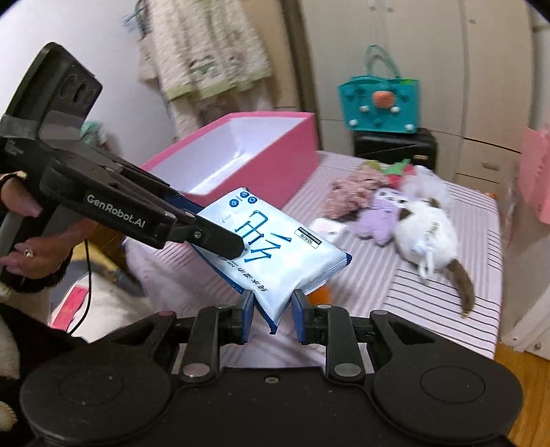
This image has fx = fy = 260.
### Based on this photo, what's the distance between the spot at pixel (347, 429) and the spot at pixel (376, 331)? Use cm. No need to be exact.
5 centimeters.

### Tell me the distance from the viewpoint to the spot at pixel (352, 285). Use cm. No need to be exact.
27 centimeters.

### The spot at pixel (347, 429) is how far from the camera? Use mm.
41 millimeters.

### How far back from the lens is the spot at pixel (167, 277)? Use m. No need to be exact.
0.34 meters.

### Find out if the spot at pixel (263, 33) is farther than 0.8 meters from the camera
Yes.

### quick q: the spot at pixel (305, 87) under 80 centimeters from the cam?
No.

